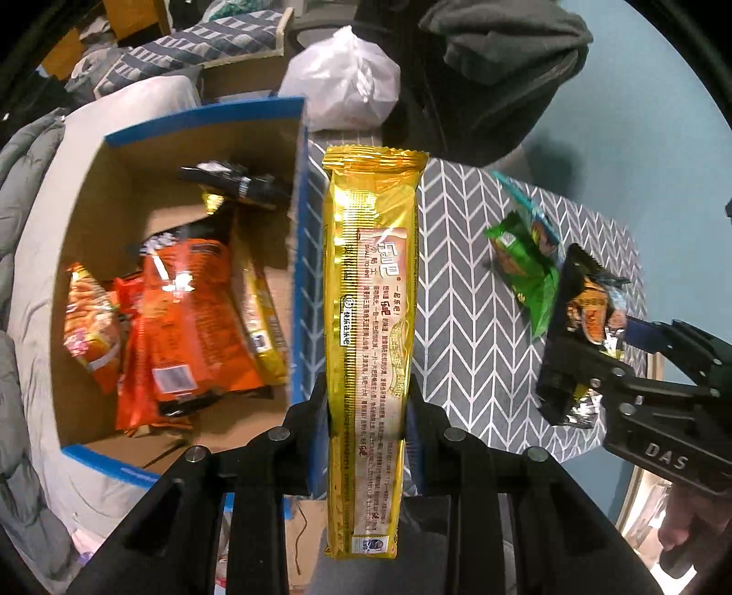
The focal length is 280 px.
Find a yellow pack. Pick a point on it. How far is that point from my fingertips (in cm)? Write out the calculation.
Where the fingertips would meet: at (364, 381), depth ~ 13.1 cm
Yellow pack: at (369, 209), depth ~ 8.7 cm
Ahead = object depth - fingertip depth = 8.7 - 13.1 = -4.4 cm
Right of the fingertips ~ 0.2 cm
Down from the fingertips ~ -6.7 cm
Total distance = sqrt(ahead**2 + right**2 + down**2) = sqrt((-4.4)**2 + 0.2**2 + (-6.7)**2) = 8.0 cm
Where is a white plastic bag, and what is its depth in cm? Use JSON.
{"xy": [349, 81], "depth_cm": 34.5}
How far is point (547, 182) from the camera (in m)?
0.582
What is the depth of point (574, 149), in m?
0.455
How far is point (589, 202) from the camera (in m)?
0.449
